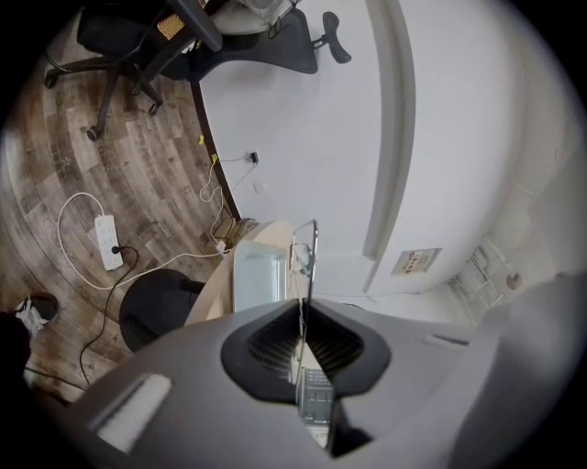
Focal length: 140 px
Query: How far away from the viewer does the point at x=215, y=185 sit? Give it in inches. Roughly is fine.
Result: approx. 41 inches
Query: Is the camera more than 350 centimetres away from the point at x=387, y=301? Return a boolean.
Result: false
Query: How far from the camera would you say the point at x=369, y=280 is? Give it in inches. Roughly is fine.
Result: approx. 60 inches
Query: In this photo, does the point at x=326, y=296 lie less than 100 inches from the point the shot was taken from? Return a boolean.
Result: true
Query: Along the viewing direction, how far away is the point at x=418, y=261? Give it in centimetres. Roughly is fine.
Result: approx. 124 centimetres
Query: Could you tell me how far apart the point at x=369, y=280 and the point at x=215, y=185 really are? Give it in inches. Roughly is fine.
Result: approx. 76 inches
